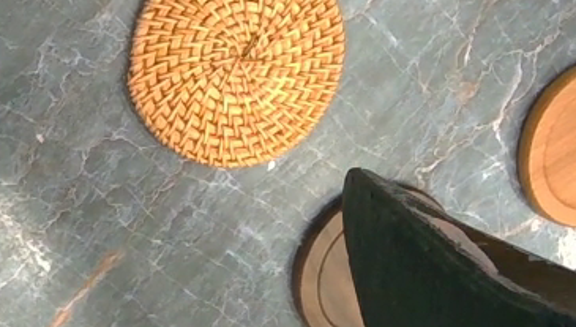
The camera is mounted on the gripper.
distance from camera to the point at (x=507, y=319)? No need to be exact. 0.09 m
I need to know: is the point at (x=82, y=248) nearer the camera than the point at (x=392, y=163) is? yep
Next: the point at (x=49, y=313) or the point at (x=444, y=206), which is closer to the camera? the point at (x=49, y=313)
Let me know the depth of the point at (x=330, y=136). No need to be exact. 0.33 m
